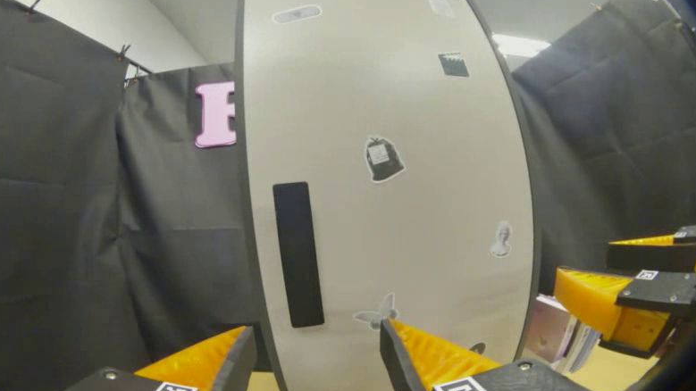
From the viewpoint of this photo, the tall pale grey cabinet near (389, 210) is 337 millimeters away.
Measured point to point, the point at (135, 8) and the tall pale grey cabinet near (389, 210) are 2798 millimeters apart.
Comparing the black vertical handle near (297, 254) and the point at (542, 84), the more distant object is the point at (542, 84).
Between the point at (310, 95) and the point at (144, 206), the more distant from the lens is the point at (144, 206).
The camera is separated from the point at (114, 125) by 927 millimeters.
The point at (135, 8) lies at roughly 1407 millimeters from the camera.
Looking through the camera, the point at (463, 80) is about 361 millimeters away.
